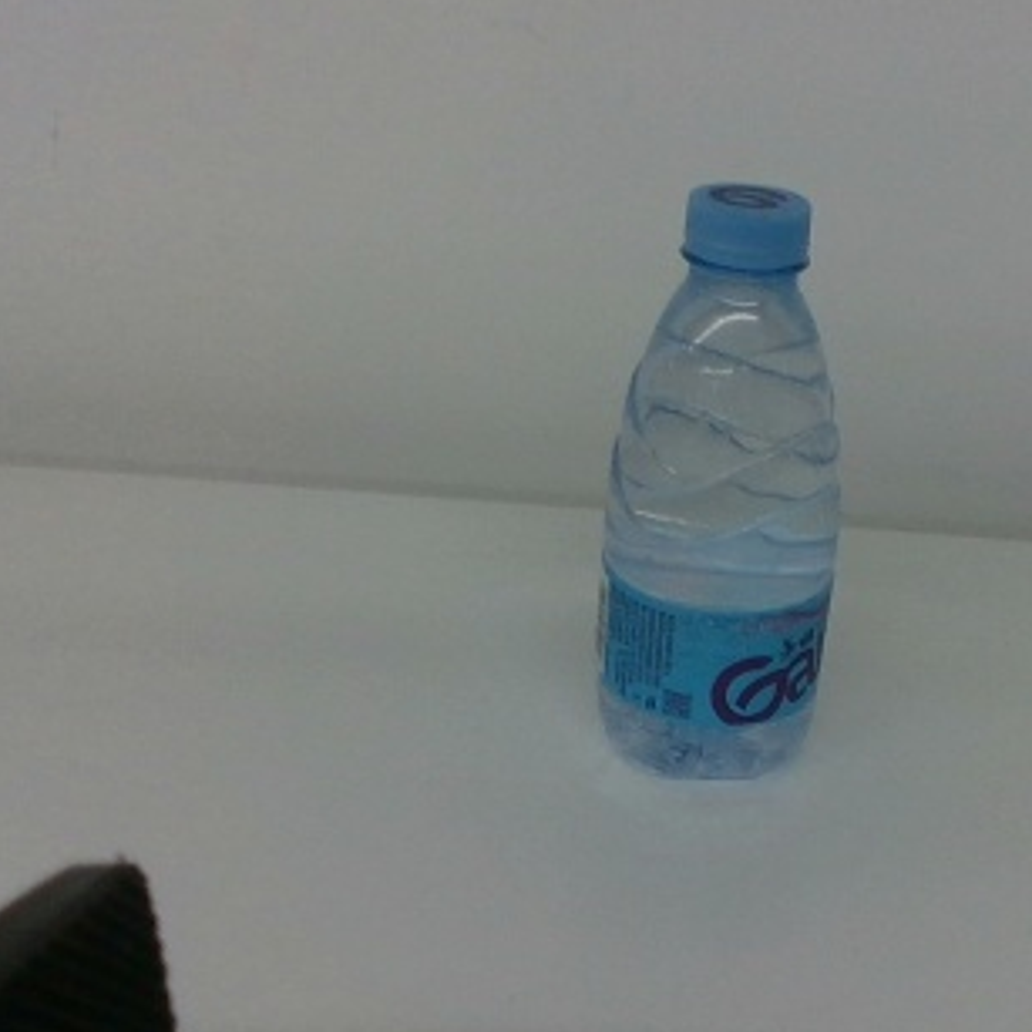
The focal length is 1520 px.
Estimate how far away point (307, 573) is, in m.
0.544
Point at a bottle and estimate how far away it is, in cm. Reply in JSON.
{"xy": [721, 499], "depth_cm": 38.7}
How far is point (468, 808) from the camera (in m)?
0.430
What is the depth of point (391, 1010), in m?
0.357
